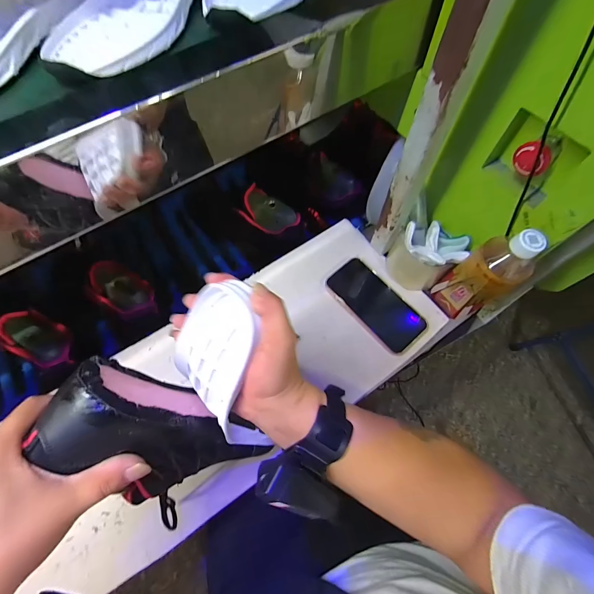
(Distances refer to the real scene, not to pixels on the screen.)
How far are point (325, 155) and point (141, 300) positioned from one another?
418 mm

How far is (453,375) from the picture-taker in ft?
4.265

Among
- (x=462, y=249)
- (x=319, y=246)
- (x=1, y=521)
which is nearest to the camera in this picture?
(x=1, y=521)

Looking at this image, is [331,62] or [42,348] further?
[42,348]

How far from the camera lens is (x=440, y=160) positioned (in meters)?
0.431

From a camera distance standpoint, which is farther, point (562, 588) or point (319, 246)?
point (319, 246)

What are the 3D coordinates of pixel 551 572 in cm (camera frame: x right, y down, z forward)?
(16.8, 18.1, 20.0)

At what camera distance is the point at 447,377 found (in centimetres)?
129.4

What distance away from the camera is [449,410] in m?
1.257

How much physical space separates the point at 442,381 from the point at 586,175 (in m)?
1.148

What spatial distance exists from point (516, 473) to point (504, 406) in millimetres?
255

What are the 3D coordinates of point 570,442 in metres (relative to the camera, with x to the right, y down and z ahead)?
(1.177, 0.624, 1.305)

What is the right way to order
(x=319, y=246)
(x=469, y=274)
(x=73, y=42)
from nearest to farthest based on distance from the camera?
(x=73, y=42) → (x=469, y=274) → (x=319, y=246)

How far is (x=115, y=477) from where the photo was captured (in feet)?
0.705

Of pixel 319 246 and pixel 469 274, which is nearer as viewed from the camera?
pixel 469 274

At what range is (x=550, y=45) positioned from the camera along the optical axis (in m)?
0.265

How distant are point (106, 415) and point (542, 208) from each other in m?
0.479

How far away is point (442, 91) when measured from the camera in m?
0.281

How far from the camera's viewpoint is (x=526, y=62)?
0.292 metres

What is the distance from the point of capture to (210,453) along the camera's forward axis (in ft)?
0.933

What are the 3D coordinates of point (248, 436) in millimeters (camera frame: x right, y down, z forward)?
(-48, 137, 297)

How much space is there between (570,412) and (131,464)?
1.817 meters

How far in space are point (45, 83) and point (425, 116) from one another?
36.3cm
